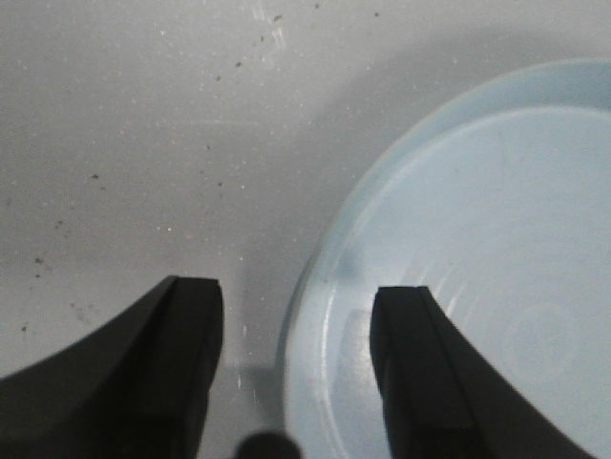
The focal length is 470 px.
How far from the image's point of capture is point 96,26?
0.428 ft

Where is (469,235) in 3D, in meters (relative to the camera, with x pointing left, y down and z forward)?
(-0.054, 0.009, 0.155)

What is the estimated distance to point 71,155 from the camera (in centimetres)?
13.3

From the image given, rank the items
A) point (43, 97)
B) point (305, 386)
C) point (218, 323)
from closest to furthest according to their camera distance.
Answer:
point (218, 323) < point (43, 97) < point (305, 386)

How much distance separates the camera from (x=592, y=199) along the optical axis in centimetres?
16.0

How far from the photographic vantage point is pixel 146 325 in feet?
0.296

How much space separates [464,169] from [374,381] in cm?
7.5

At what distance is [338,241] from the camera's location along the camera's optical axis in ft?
0.484

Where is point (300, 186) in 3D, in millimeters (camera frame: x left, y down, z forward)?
(2, -7, 144)

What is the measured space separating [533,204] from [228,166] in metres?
0.101

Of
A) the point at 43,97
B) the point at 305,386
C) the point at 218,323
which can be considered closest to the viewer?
the point at 218,323

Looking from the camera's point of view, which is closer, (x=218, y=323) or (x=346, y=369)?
(x=218, y=323)

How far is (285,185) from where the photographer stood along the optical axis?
5.64 inches

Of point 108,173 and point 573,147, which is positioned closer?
point 108,173

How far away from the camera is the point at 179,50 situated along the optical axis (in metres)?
0.135

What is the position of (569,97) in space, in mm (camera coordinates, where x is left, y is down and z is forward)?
(-86, -36, 155)

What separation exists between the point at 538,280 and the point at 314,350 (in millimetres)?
80

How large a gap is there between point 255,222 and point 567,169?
0.105 m

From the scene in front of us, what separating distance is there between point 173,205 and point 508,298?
11.4 cm

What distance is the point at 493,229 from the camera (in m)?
0.156

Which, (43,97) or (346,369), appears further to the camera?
(346,369)

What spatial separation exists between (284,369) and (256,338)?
0.014 metres

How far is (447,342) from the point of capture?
9.2 centimetres
